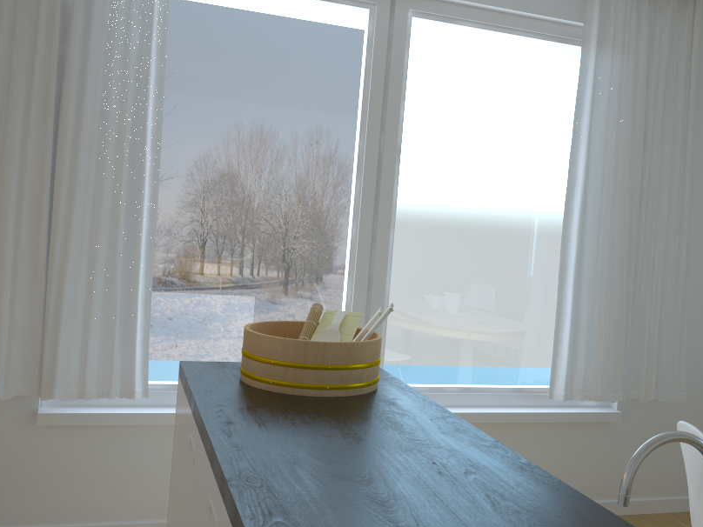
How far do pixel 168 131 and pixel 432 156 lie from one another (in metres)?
1.22

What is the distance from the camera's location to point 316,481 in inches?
51.7

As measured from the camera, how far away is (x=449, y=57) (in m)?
3.63

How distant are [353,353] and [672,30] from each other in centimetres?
281

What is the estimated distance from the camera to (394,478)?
1.35 meters

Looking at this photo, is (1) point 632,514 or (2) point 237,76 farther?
(1) point 632,514

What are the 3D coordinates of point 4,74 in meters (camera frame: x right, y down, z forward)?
(-1.32, -0.72, 2.96)

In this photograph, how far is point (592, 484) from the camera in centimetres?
392

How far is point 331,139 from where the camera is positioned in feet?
11.5

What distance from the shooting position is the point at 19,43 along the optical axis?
116 inches

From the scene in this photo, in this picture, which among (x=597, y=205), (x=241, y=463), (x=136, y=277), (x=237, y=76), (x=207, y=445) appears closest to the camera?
(x=241, y=463)

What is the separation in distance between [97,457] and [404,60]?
7.14 ft

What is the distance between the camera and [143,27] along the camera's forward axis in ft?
10.2

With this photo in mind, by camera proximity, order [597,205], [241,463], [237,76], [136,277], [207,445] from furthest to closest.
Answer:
[597,205]
[237,76]
[136,277]
[207,445]
[241,463]

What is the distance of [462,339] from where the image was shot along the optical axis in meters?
3.75

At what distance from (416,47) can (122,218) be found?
61.2 inches

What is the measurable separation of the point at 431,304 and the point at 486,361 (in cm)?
41

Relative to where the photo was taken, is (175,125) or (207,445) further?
(175,125)

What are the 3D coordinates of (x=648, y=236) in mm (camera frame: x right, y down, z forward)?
(1500, -138, 3832)

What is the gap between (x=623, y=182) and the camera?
12.3ft

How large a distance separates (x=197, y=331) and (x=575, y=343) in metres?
1.81

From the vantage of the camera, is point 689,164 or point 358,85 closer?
point 358,85

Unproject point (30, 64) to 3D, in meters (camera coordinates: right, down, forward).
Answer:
(-1.23, -0.76, 2.98)
